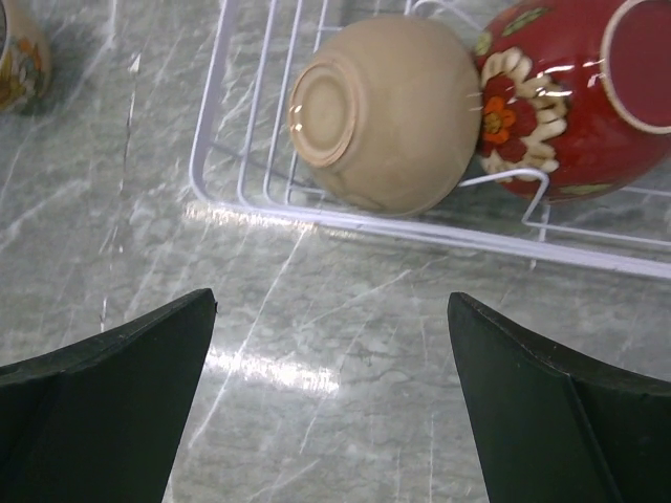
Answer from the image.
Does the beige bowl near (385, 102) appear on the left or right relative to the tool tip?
right

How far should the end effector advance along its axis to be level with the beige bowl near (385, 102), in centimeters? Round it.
9

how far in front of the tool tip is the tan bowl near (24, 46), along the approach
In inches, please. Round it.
10

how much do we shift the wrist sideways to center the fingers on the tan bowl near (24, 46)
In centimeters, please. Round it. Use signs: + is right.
-25

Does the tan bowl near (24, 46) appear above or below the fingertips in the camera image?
Above.

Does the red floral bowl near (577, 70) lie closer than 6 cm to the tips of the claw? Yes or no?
No.

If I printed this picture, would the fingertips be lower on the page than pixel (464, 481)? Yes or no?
No.

